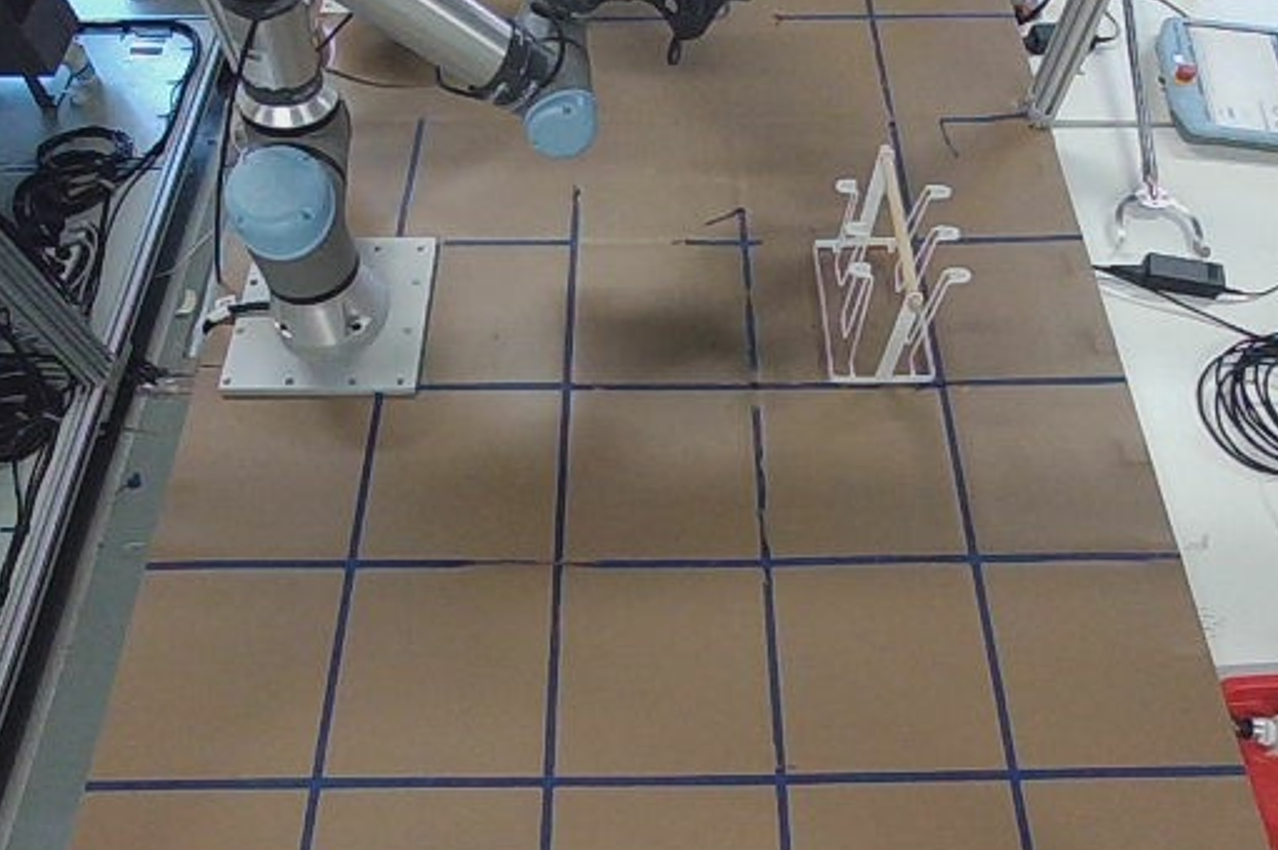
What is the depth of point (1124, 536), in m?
1.067
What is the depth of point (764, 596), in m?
1.041
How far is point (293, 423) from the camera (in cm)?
115.7
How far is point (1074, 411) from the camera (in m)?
1.152
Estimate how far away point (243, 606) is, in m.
1.037
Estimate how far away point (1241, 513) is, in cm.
116.7
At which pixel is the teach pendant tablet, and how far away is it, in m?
(1244, 86), 1.524 m
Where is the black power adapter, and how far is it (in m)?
(1194, 276), 1.342 m
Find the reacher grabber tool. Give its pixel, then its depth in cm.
(1151, 198), 141.1 cm
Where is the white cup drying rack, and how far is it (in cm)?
(881, 306), 123.5 cm
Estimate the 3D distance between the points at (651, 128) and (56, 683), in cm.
156.7
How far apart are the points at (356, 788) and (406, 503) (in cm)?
32.0
